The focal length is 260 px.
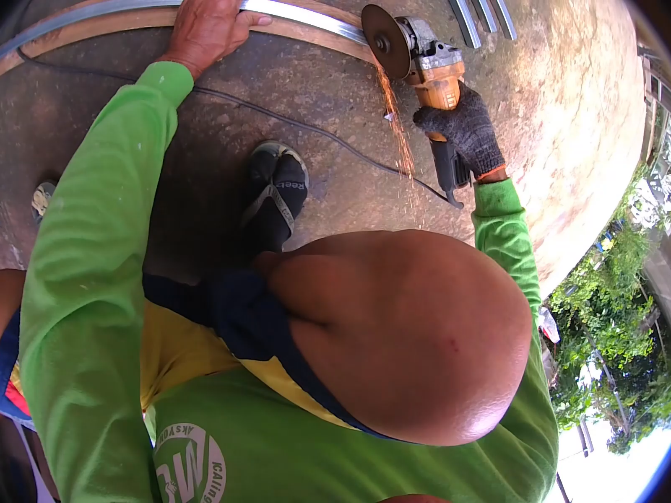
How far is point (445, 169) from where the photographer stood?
33.9 cm

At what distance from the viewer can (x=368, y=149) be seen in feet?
1.361

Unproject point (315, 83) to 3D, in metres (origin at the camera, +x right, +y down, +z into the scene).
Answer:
(-0.025, -0.236, 0.305)

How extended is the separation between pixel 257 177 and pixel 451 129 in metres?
0.265

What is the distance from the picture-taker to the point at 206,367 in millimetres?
250

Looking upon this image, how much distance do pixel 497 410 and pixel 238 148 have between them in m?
0.399

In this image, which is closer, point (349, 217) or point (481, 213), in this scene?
point (481, 213)

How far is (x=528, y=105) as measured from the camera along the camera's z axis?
41.9 centimetres

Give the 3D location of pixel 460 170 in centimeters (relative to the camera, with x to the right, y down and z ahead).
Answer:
(18.0, -11.7, 32.6)

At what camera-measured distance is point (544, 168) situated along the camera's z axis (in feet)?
2.004

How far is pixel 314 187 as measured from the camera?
43.8cm

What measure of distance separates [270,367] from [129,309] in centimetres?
12.5

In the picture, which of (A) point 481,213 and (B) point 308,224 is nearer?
(A) point 481,213

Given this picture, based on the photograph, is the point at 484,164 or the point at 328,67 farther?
the point at 328,67

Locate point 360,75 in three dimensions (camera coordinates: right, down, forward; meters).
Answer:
(0.040, -0.258, 0.314)

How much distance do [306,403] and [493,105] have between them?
60.0 cm

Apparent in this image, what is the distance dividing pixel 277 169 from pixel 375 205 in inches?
9.04

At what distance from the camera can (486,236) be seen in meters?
0.314

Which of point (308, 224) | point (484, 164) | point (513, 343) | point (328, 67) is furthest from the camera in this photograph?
point (308, 224)

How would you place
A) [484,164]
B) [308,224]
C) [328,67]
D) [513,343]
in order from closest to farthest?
[513,343] → [484,164] → [328,67] → [308,224]

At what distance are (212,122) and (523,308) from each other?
0.385 metres

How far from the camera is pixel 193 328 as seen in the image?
27.6 cm

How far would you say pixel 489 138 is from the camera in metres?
0.250
